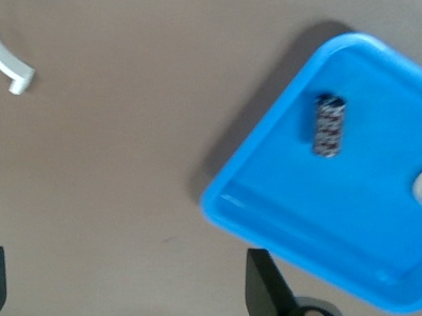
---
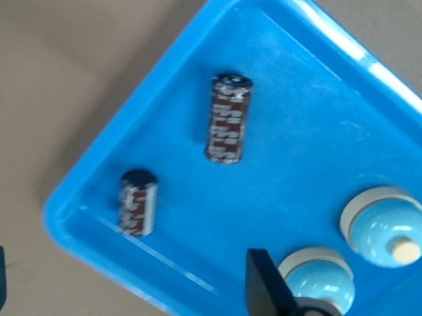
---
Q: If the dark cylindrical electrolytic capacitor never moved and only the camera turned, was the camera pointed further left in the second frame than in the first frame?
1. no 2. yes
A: 1. no
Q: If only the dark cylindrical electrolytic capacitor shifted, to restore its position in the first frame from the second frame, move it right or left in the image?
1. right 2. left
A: 1. right
